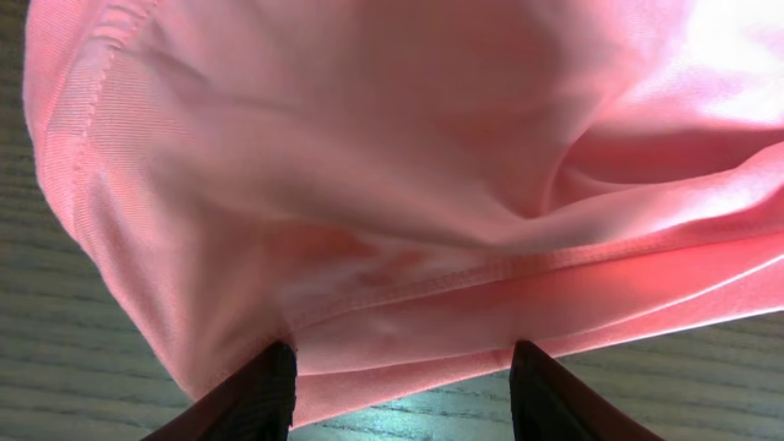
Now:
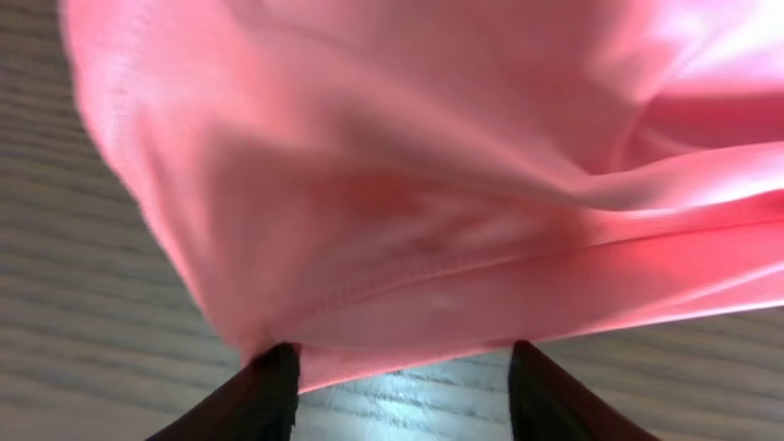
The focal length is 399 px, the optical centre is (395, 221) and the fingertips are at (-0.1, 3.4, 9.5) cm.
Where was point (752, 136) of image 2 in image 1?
[673, 172]
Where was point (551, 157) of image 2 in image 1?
[486, 204]
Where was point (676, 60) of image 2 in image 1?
[594, 107]
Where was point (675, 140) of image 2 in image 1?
[600, 179]
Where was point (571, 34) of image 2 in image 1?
[498, 86]
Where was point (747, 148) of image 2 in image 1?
[669, 185]
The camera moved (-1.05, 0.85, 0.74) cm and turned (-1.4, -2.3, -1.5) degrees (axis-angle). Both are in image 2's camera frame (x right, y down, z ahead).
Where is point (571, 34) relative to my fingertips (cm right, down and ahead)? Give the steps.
Match in image 1: (498, 86)
Lens distortion: small
Corrected for the turn = (498, 86) rotated by (1.4, 2.3, 1.5) degrees = (520, 76)
Shift in x = 520 − 571 = -51 px
Pixels from centre = 520 − 395 = 125 px
Depth = (focal length × move right − pixels from centre × move ahead) ÷ shift = (399 × (-1.05) − 125 × 0.74) ÷ (-51) = (-418.95 − 92.5) ÷ (-51) = -511.45 ÷ (-51) = 10.0 cm
Right of the camera = (x − centre x) × depth ÷ focal length = (571 − 395) × 10.0 ÷ 399 = 4.4 cm
Down from the camera = (y − centre y) × depth ÷ focal length = (34 − 221) × 10.0 ÷ 399 = -4.7 cm
From the fingertips = (right, down, depth) − fingertips = (4.4, -4.7, 10.0) − (-0.1, 3.4, 9.5) = (4.5, -8.1, 0.5) cm
Between the fingers? no
